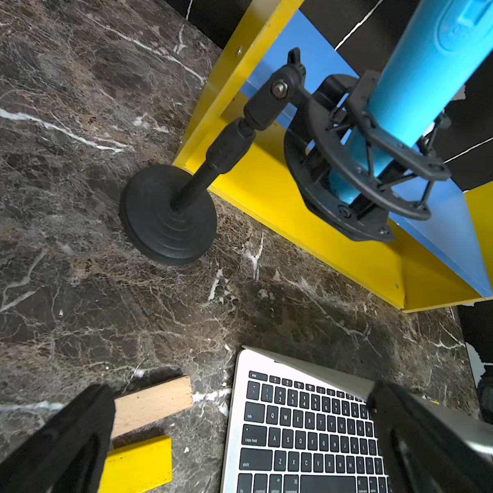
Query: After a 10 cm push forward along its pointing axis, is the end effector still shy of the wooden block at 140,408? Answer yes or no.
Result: No.
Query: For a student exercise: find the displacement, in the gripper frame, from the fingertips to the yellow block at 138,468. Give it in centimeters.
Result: Left: 7.9 cm, down: 15.4 cm and forward: 5.2 cm.
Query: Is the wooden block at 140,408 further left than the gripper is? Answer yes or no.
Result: Yes.
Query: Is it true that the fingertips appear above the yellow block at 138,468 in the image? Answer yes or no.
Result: Yes.
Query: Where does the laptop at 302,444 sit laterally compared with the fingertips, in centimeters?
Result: Right: 6.9 cm.
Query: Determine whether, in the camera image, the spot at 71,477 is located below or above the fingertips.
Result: Below.
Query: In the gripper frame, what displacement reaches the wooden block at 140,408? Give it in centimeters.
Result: Left: 8.2 cm, down: 12.8 cm and forward: 8.0 cm.
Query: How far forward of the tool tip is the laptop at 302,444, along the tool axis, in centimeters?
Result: About 11.9 cm.
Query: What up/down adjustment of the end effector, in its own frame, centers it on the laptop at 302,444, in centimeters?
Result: Down: 24.7 cm.
